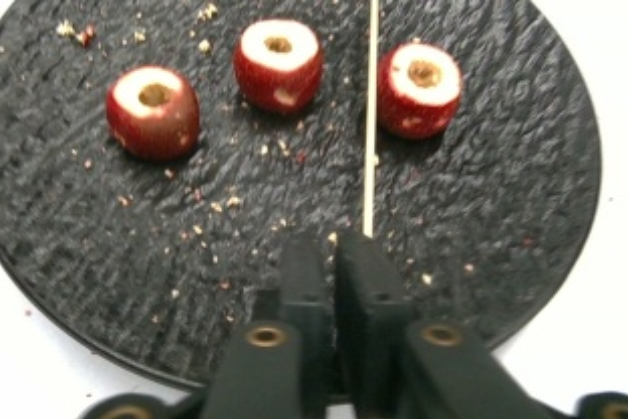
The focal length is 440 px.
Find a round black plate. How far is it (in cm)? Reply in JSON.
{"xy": [129, 248], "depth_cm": 12.7}
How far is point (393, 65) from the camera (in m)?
0.144
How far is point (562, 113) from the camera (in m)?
0.151
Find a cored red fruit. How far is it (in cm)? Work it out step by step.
Position in the image: (149, 101)
Edges: (153, 67), (153, 160)
Size in pixels = 160 - 67 = 93 px
True size: about 3.0 cm
Depth = focal length * true size / size in pixels = 440 * 3.0 / 93 = 14.2 cm
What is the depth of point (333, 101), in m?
0.163
